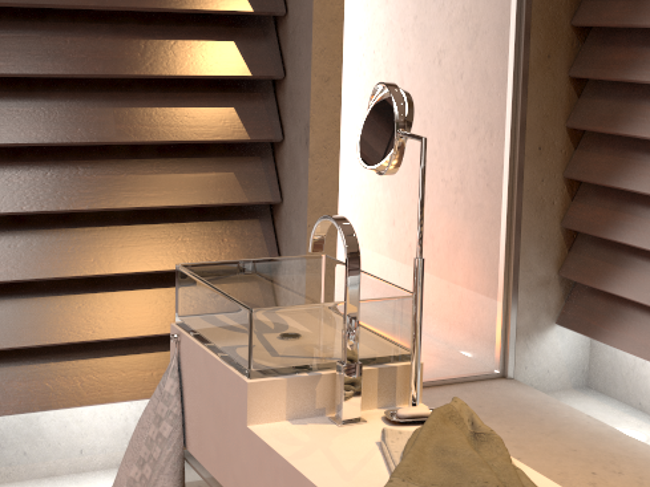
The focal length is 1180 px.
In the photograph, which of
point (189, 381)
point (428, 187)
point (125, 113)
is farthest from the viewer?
point (428, 187)

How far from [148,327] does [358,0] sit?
52.4 inches

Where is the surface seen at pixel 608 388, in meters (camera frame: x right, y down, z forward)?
(1.08, 0.55, 4.53)

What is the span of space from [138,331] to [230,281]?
107 centimetres

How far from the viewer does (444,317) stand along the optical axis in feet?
14.2

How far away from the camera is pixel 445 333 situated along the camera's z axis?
4.35 meters

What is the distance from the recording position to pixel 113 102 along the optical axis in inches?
132

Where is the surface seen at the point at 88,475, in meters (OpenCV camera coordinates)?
(-0.71, 0.70, 3.62)

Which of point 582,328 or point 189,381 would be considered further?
point 582,328

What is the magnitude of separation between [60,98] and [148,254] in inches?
20.3

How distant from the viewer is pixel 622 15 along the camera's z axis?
4063 millimetres

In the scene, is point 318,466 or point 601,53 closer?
point 318,466

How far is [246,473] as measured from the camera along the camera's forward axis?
6.85ft

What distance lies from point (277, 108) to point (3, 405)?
1.17 m

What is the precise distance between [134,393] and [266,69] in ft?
3.37

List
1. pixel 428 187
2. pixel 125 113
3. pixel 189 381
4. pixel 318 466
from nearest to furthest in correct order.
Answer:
pixel 318 466 < pixel 189 381 < pixel 125 113 < pixel 428 187

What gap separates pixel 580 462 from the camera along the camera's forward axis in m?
3.65

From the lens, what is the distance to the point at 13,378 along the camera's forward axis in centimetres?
337

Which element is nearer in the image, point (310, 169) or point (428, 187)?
point (310, 169)

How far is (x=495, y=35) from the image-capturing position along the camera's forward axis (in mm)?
4213

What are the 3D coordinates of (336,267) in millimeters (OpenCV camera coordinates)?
(25, 49, 2493)

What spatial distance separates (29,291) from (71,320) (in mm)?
143

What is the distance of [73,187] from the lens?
3324 millimetres
